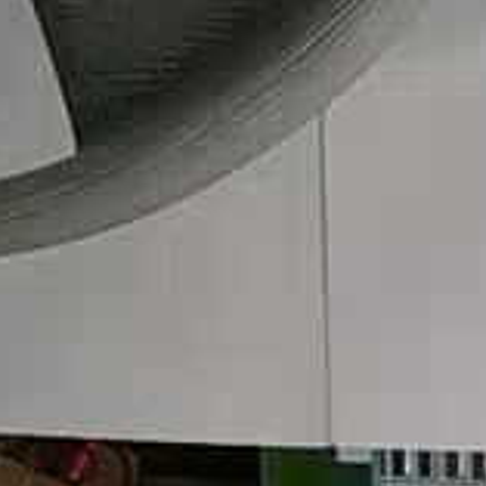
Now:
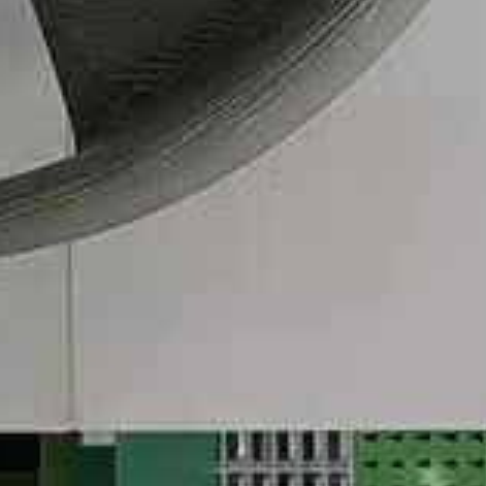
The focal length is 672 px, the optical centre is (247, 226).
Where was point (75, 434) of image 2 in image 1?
[331, 451]
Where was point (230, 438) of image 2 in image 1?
[396, 453]
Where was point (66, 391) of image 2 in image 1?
[323, 409]
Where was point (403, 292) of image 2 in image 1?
out of view
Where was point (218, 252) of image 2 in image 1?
[479, 268]
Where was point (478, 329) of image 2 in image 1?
out of view
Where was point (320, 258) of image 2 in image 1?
out of view
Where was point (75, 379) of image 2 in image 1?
[332, 395]
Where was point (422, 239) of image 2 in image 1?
out of view
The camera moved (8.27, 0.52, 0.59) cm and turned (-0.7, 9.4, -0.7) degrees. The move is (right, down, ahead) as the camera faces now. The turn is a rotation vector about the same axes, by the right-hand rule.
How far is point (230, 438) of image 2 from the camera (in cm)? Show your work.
Match in image 1: (396, 453)
Lens distortion: small
Corrected for the turn = (396, 453) rotated by (0.7, -9.4, 0.7) degrees = (280, 440)
Parallax in x = 280 - 230 = 50 px
Pixels from centre = 280 - 247 = 33 px
Depth = (focal length * move right - pixels from centre * move ahead) / parallax = (672 * 8.27 - 33 * 0.59) / 50 = (5557.44 - 19.47) / 50 = 5537.97 / 50 = 110.8 cm
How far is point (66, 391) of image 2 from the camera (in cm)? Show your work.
Match in image 1: (323, 409)
Lens distortion: small
Corrected for the turn = (323, 409) rotated by (0.7, -9.4, 0.7) degrees = (210, 400)
Parallax in x = 210 - 66 = 144 px
Pixels from centre = 210 - 247 = -37 px
Depth = (focal length * move right - pixels from centre * move ahead) / parallax = (672 * 8.27 - (-37) * 0.59) / 144 = (5557.44 - (-21.83)) / 144 = 5579.27 / 144 = 38.7 cm
